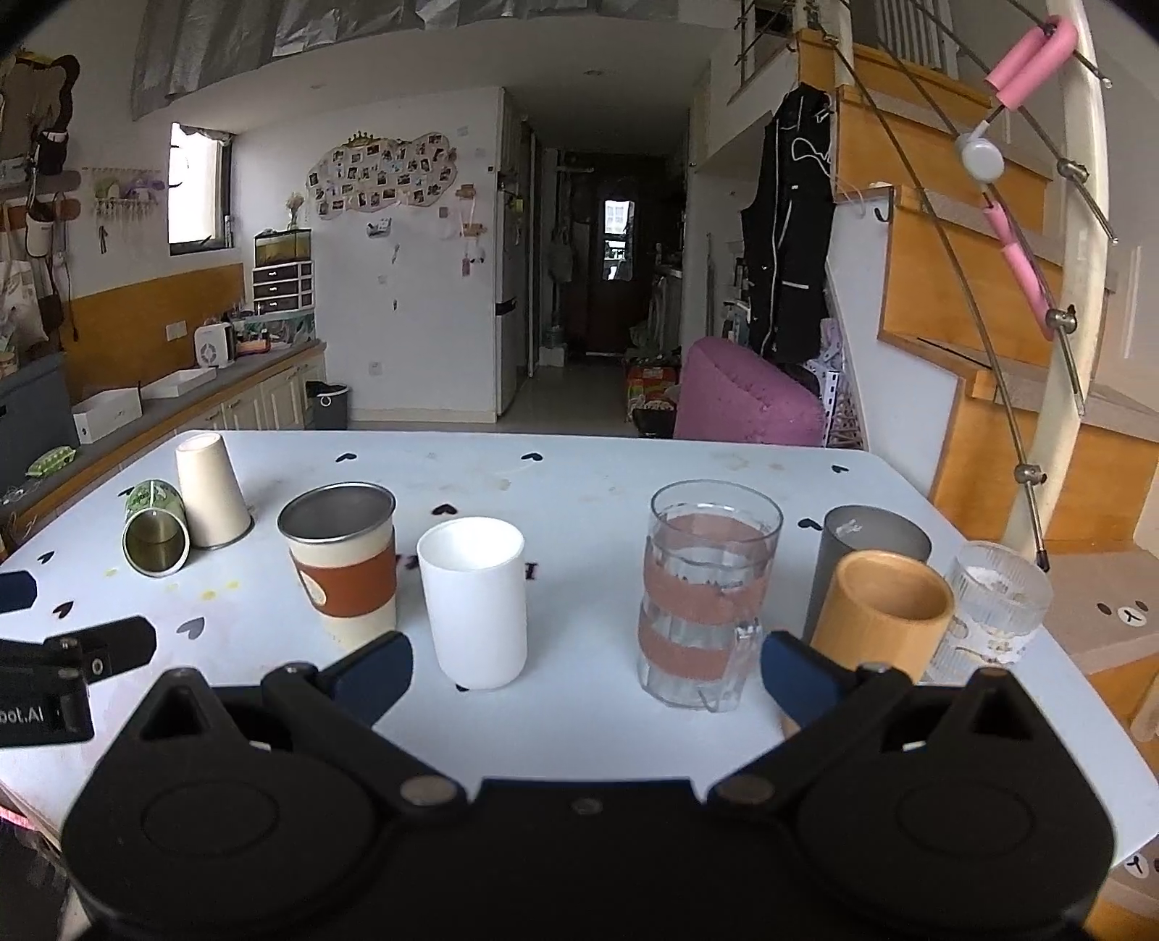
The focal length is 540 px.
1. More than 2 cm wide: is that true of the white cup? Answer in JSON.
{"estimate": true}
